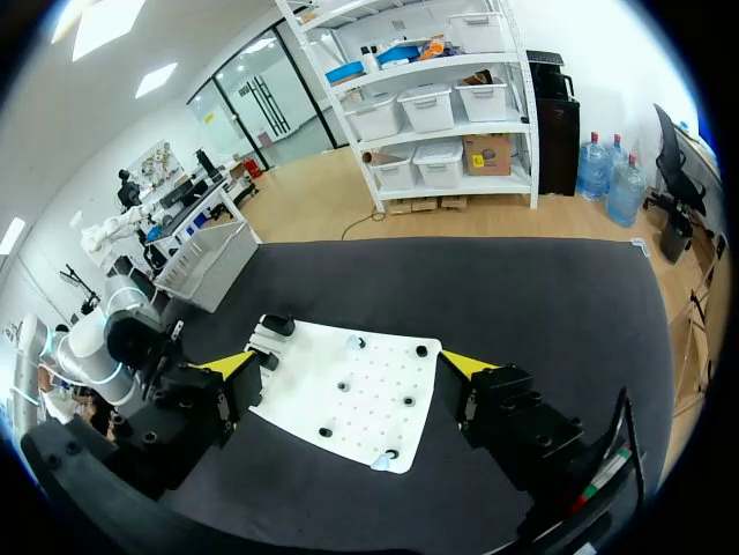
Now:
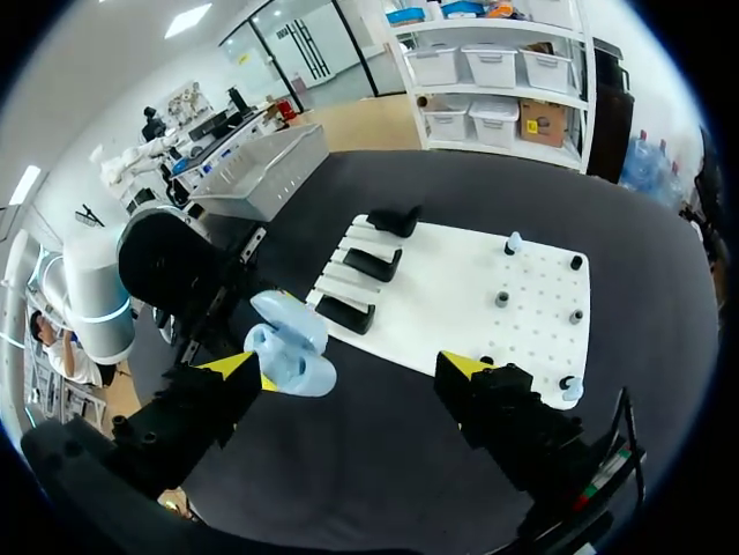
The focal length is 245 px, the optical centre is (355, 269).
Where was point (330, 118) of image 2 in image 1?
[293, 175]
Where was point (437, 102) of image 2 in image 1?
[383, 154]
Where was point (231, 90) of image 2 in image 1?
[198, 152]
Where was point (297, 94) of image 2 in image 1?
[262, 150]
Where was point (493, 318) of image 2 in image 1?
[337, 400]
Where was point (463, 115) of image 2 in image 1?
[408, 163]
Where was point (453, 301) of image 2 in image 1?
[312, 386]
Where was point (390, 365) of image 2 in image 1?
[274, 428]
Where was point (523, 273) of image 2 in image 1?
[369, 363]
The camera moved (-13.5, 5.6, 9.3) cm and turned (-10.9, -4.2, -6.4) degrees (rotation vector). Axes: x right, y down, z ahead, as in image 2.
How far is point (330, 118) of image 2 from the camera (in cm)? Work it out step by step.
In image 1: (293, 175)
Lens distortion: too large to triangulate
Depth ≈ 298.8 cm
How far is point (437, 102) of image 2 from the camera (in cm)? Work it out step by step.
In image 1: (383, 154)
Lens distortion: too large to triangulate
Depth ≈ 126.5 cm
